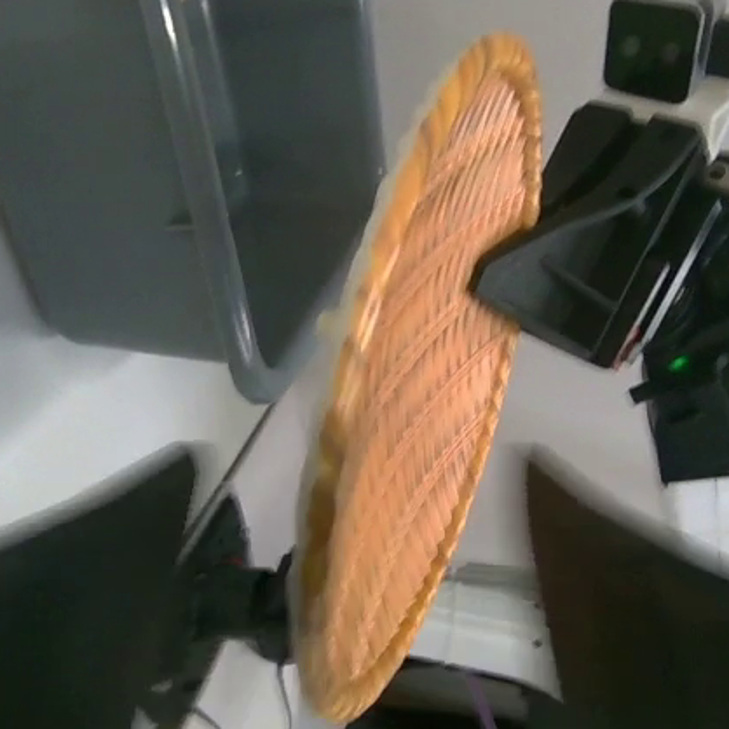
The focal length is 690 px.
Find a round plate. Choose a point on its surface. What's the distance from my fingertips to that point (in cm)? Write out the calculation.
Where the fingertips would meet: at (354, 453), depth ≈ 14.9 cm
Round plate: at (422, 360), depth ≈ 20.4 cm
Ahead = object depth − fingertip depth = 20.4 − 14.9 = 5.5 cm
Right of the fingertips ≈ 1.8 cm
Down from the fingertips ≈ -2.1 cm
Distance = √(ahead² + right² + down²) = √(5.5² + 1.8² + (-2.1)²) = 6.2 cm
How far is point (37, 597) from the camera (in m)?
0.072
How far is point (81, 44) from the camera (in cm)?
29.3
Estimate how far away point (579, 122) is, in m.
0.285
